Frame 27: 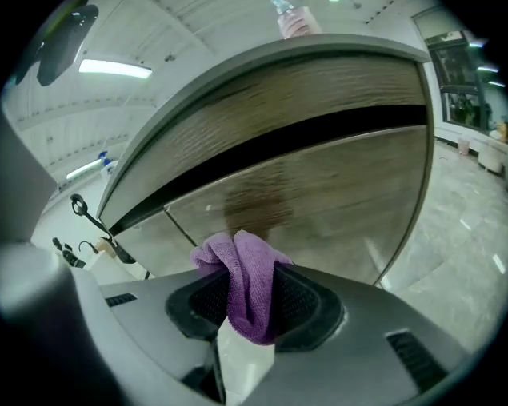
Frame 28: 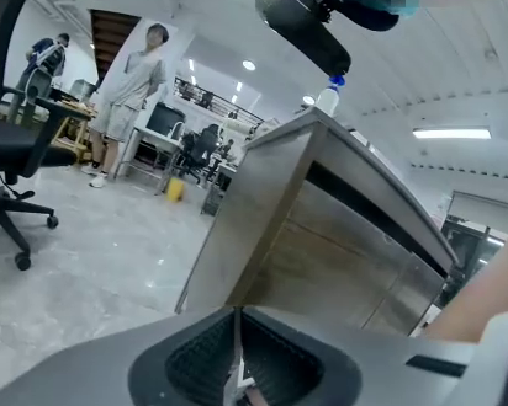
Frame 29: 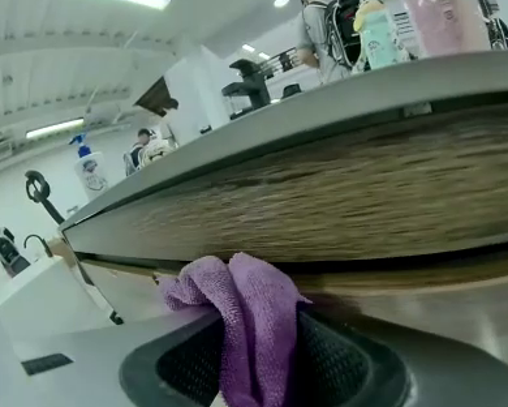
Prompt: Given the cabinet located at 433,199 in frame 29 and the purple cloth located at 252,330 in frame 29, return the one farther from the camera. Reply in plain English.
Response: When the cabinet located at 433,199 in frame 29 and the purple cloth located at 252,330 in frame 29 are compared by camera distance, the farther is the purple cloth.

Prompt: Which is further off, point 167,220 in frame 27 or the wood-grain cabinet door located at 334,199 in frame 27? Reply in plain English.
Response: Between point 167,220 in frame 27 and the wood-grain cabinet door located at 334,199 in frame 27, the more distant from the lens is point 167,220 in frame 27.

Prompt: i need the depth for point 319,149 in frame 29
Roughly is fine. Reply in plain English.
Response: Looking through the camera, point 319,149 in frame 29 is about 6 cm away.

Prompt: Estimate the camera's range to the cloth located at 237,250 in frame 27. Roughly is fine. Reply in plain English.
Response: From the lens, the cloth located at 237,250 in frame 27 is about 9 cm away.

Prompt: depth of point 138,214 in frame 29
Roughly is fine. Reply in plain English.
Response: The distance from the camera to point 138,214 in frame 29 is 14 cm.

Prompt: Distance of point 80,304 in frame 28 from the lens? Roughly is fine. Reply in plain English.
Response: Seen from the camera, point 80,304 in frame 28 lies at a depth of 43 cm.

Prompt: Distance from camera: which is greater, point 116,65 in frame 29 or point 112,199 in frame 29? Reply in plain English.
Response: In terms of distance to the camera, between point 116,65 in frame 29 and point 112,199 in frame 29 the larger belongs to point 116,65 in frame 29.

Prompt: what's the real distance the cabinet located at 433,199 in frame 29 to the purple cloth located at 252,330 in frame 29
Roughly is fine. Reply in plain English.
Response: The distance separating the cabinet located at 433,199 in frame 29 and the purple cloth located at 252,330 in frame 29 is roughly 10 cm.

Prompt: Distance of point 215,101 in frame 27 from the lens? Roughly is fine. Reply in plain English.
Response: Point 215,101 in frame 27 has a depth from the camera of 8 cm.

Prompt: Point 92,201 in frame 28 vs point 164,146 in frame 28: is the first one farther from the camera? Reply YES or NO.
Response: NO

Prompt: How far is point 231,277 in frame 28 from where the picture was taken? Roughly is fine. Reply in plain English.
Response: The depth at point 231,277 in frame 28 is 28 cm.

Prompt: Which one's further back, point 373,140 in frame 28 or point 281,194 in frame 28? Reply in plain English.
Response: Seen from the camera, of point 373,140 in frame 28 and point 281,194 in frame 28 the further one is point 373,140 in frame 28.

